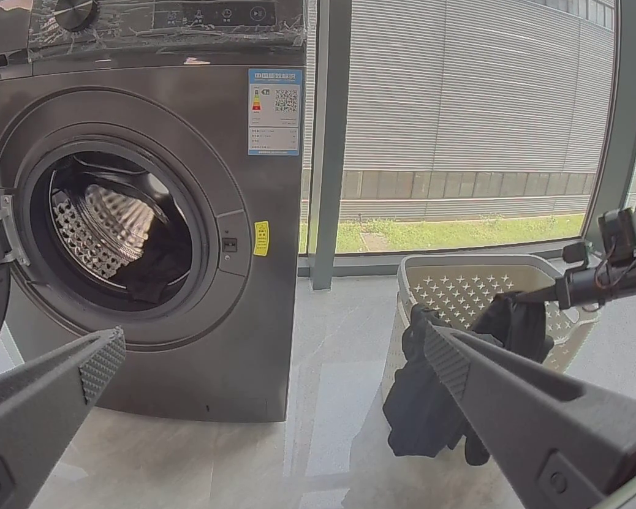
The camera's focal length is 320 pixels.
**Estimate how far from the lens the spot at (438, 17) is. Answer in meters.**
0.839 m.

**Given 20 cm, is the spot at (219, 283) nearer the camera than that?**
Nope.

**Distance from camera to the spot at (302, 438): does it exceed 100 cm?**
Nope.

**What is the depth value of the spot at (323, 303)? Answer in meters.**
1.109 m.

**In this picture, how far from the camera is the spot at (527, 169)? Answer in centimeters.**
120.6 cm.

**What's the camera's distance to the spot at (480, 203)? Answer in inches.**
49.2 in.

